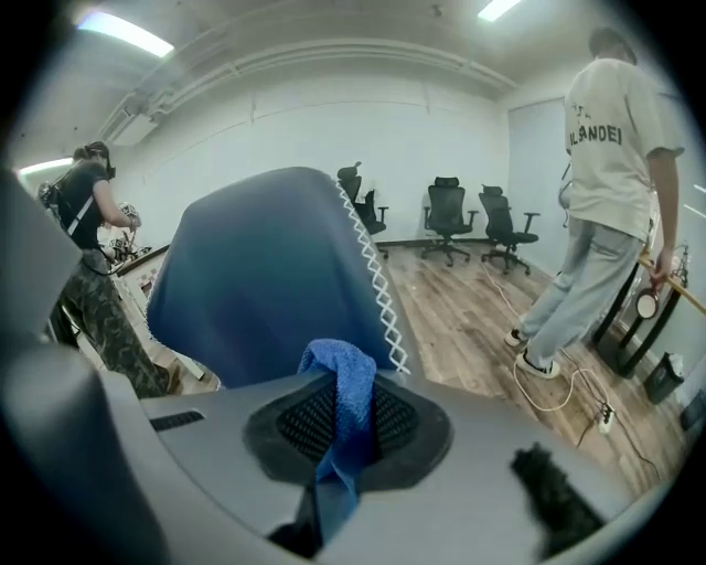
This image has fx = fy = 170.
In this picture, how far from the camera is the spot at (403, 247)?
~2.468 m
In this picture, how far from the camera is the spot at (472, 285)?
~1.444 m
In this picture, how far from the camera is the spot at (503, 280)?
~1.443 m
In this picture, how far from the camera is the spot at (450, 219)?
~2.027 m
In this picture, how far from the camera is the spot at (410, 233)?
~2.471 m
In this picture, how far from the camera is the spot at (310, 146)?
~1.820 m
